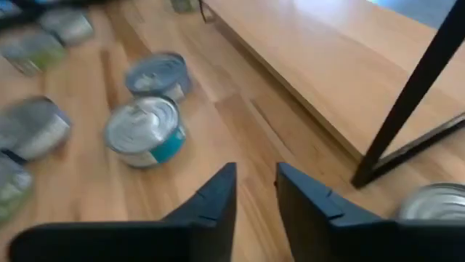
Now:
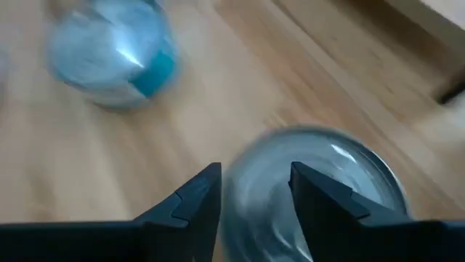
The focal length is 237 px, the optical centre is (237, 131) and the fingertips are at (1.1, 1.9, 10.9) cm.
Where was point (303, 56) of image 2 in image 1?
[266, 143]
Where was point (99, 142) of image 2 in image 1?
[122, 189]
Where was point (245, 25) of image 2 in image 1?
[232, 117]
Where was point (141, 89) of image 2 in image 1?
[155, 157]
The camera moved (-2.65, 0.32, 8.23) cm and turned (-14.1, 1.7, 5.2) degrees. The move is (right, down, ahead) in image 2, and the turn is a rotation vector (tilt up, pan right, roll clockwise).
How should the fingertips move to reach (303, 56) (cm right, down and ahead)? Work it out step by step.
Match in image 1: (266, 143)
Lens distortion: small
Without the rotation = (266, 143) rotated by (14.1, -1.7, -5.2) degrees = (258, 82)
Disparity in x = 258 - 303 = -45 px
Pixels from centre = 258 - 237 = 21 px
Depth = (focal length * move right - pixels from centre * move ahead) / disparity = (237 * (-2.65) - 21 * 8.23) / (-45) = (-628.05 - 172.83) / (-45) = -800.88 / (-45) = 17.8 cm
Right of the camera = (x - centre x) * depth / focal length = (303 - 237) * 17.8 / 237 = 5.0 cm
Down from the camera = (y - centre y) * depth / focal length = (56 - 131) * 17.8 / 237 = -5.6 cm
From the fingertips = (right, down, depth) - fingertips = (5.0, -5.6, 17.8) - (1.1, 1.9, 10.9) = (3.9, -7.5, 6.9) cm
Would the fingertips close on that exact spot? no
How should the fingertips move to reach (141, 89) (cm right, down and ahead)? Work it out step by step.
Match in image 1: (155, 157)
Lens distortion: small
Without the rotation = (155, 157) rotated by (14.1, -1.7, -5.2) degrees = (147, 106)
Disparity in y = 106 - 89 = 17 px
Pixels from centre = 106 - 131 = -25 px
Depth = (focal length * move down - pixels from centre * move ahead) / disparity = (237 * 0.32 - (-25) * 8.23) / 17 = (75.84 - (-205.75)) / 17 = 281.59 / 17 = 16.6 cm
Right of the camera = (x - centre x) * depth / focal length = (141 - 237) * 16.6 / 237 = -6.7 cm
Down from the camera = (y - centre y) * depth / focal length = (89 - 131) * 16.6 / 237 = -2.9 cm
From the fingertips = (right, down, depth) - fingertips = (-6.7, -2.9, 16.6) - (1.1, 1.9, 10.9) = (-7.8, -4.8, 5.7) cm
Would the fingertips close on that exact spot? no
